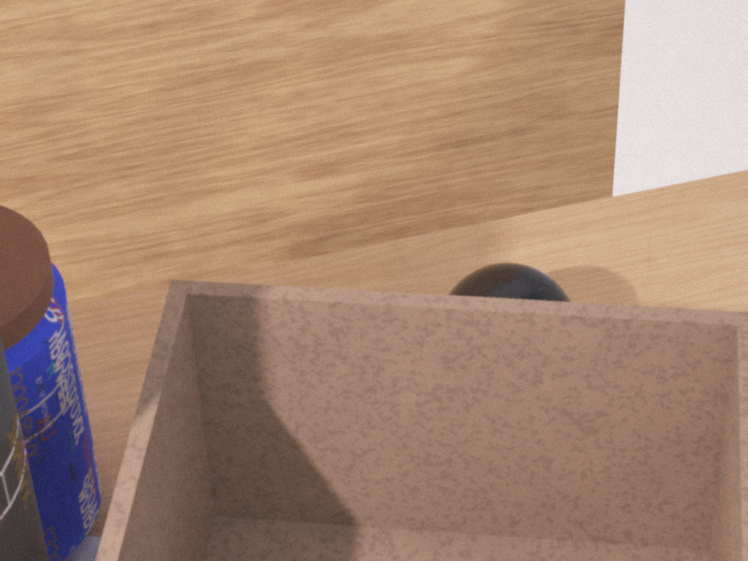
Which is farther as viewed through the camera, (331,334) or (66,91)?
(66,91)

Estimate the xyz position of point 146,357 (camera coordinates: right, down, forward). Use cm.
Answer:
(-9.4, 3.2, 85.3)

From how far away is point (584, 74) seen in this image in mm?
1220

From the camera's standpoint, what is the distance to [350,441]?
2.453 ft

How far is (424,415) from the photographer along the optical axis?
73.4 centimetres

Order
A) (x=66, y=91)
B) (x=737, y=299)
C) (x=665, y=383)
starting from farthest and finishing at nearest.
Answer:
(x=66, y=91) → (x=737, y=299) → (x=665, y=383)

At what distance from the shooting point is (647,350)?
699 mm

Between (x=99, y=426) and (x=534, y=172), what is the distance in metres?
0.50

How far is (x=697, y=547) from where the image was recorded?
2.513 feet

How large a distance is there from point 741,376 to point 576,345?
0.198 feet

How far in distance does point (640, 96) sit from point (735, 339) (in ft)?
5.11

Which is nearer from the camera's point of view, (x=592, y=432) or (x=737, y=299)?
(x=592, y=432)

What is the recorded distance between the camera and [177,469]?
70.6cm

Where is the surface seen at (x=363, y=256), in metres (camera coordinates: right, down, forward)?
(-0.005, -0.010, 0.895)

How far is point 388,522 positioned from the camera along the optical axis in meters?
0.78

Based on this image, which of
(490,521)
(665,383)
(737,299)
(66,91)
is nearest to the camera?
(665,383)

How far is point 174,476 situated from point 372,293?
92 mm

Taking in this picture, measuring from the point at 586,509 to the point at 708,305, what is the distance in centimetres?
14.5

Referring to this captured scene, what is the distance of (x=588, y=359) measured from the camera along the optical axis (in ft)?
2.31

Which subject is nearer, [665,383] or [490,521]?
[665,383]

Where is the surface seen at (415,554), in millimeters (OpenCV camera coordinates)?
(15, 102, 769)

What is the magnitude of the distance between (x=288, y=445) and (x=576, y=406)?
0.11 metres

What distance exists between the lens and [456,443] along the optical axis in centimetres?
74.2
